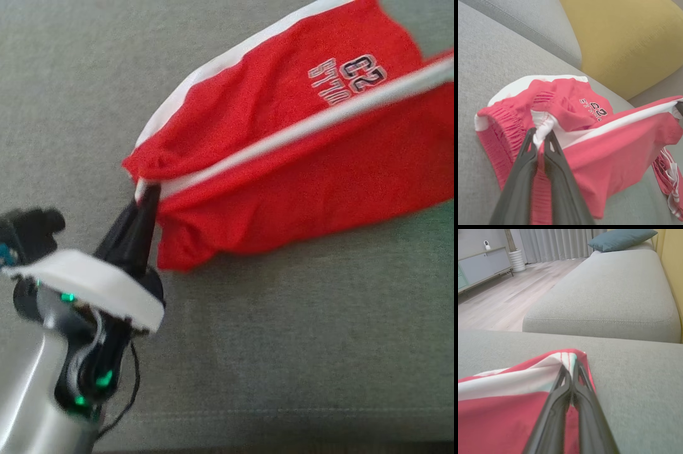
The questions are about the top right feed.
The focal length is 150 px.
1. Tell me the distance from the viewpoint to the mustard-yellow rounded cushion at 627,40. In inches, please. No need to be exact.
24 inches or so.
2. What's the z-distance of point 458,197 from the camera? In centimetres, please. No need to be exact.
10 centimetres, roughly.
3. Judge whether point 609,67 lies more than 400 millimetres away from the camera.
yes
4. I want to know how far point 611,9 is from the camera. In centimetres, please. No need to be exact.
I'd say 70 centimetres.
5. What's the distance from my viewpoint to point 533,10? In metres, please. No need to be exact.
That's 0.49 metres.
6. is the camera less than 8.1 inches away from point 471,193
yes
